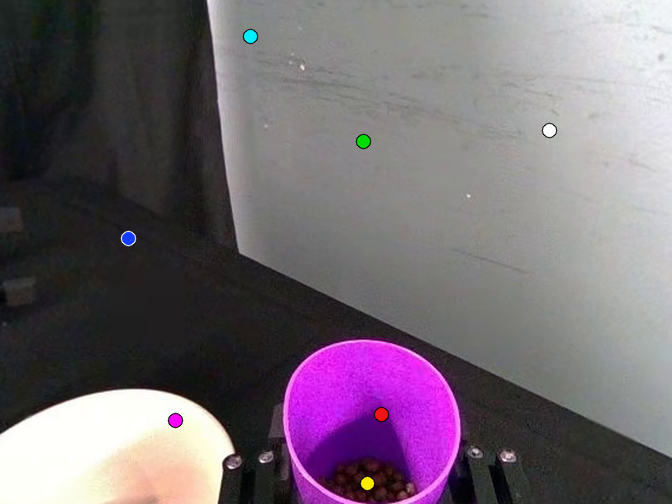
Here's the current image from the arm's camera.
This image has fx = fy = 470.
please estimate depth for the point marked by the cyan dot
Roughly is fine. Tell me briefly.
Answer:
Approximately 825 millimetres.
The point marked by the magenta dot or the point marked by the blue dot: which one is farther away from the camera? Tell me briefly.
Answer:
The point marked by the blue dot.
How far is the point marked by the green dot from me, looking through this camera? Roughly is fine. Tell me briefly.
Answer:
Depth: 756 millimetres.
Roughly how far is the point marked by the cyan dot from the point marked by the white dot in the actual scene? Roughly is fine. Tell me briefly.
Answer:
539 millimetres
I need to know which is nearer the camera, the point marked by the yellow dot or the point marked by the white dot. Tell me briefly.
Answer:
the point marked by the yellow dot
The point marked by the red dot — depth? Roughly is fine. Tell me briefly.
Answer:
Depth: 168 millimetres.
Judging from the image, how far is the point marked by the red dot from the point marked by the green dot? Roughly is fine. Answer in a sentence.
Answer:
I get 635 millimetres.
